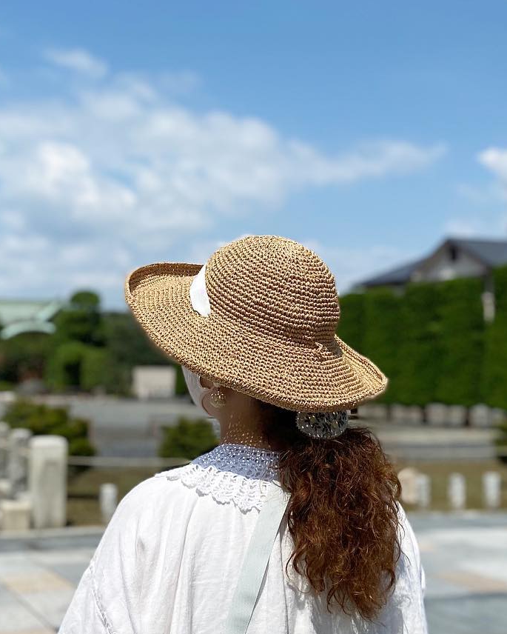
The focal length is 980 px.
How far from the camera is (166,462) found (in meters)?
12.0

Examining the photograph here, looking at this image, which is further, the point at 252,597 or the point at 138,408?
the point at 138,408

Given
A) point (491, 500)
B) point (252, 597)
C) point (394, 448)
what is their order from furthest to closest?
point (394, 448)
point (491, 500)
point (252, 597)

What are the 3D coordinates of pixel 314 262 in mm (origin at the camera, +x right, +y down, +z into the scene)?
(103, -92, 1693)

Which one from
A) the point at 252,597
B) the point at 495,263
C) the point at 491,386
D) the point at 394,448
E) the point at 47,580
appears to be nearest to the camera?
the point at 252,597

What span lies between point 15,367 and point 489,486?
40.5 m

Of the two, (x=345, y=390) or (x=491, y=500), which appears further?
(x=491, y=500)

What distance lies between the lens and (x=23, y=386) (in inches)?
1878

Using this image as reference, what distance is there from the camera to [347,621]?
163 centimetres

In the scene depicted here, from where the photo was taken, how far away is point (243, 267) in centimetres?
167

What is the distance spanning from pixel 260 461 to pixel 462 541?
10414mm

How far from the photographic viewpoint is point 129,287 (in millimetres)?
1901

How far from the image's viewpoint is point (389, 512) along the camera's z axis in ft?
5.38

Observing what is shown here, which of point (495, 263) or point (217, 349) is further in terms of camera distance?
point (495, 263)

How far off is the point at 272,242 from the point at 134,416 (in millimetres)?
33351

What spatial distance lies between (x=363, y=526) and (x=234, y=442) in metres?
0.26

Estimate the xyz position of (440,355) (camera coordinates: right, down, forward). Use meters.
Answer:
(7.02, 1.48, 37.35)

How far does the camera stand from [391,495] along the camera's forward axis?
5.50ft

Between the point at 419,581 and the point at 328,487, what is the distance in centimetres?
36

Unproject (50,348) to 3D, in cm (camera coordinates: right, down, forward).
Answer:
(-1069, 168, 5135)

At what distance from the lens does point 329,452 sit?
1.63 metres

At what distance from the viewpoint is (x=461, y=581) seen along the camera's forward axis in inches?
359

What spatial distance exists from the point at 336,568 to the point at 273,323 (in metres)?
0.41
